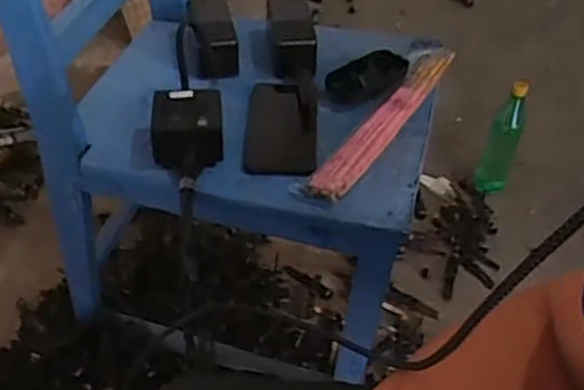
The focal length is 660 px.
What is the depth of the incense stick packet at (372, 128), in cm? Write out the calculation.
Endpoints: (451, 50), (314, 196)
Actual size ≈ 22.2 cm
Apparent size = √((451 − 314)² + (196 − 50)²) = 200 px
Depth = focal length × actual size / apparent size = 660 × 22.2 / 200 = 73.3 cm
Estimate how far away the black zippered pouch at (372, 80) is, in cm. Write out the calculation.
Endpoints: (326, 96), (407, 59)
Actual size ≈ 10.4 cm
Apparent size = √((407 − 326)² + (96 − 59)²) = 89 px
Depth = focal length × actual size / apparent size = 660 × 10.4 / 89 = 77.1 cm
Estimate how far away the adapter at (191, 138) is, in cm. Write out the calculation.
Endpoints: (188, 89), (188, 176)
Actual size ≈ 9.3 cm
Apparent size = 176 − 89 = 87 px
Depth = focal length × actual size / apparent size = 660 × 9.3 / 87 = 70.6 cm
